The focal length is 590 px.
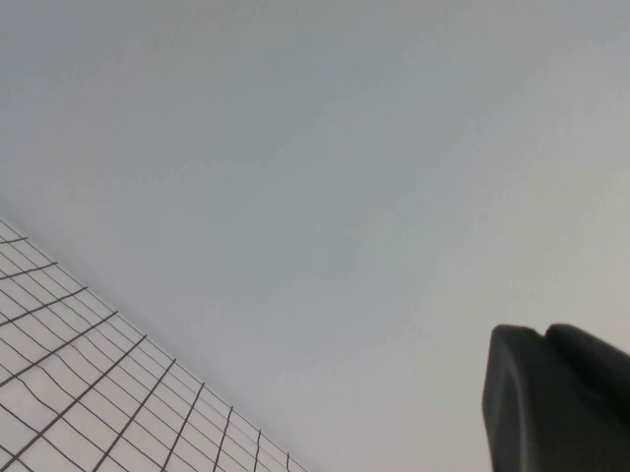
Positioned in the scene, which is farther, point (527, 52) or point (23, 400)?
point (527, 52)

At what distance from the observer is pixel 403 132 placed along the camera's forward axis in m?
0.673

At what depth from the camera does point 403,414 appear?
2.516ft

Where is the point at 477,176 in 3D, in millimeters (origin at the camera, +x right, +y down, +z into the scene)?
(191, -77, 683)

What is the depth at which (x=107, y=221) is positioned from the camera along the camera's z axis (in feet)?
2.349

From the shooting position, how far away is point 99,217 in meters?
0.715

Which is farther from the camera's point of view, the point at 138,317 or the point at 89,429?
the point at 138,317

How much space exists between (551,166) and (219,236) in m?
0.394

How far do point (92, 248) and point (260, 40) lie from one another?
0.317 meters

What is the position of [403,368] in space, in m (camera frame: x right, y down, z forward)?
(0.116, 0.158, 0.752)

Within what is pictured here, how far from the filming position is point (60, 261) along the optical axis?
72.6 centimetres

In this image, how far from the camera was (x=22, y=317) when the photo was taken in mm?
555

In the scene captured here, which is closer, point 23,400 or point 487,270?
point 23,400

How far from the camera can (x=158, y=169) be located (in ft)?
2.298

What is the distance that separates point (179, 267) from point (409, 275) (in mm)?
281

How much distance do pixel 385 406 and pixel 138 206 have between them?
39.8 cm

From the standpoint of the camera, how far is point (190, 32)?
2.170 feet

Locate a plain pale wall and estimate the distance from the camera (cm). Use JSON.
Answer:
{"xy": [315, 148], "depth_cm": 68.4}
